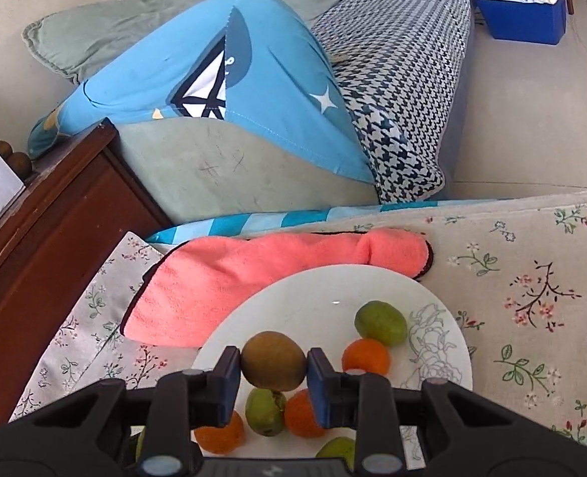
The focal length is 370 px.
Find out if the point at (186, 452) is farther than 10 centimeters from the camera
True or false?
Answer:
False
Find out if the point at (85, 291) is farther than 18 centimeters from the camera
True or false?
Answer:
True
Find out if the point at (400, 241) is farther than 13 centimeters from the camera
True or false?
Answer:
True
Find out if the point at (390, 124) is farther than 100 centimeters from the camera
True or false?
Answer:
False
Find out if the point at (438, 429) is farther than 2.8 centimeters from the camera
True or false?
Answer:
True
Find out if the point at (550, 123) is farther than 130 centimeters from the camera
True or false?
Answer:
False
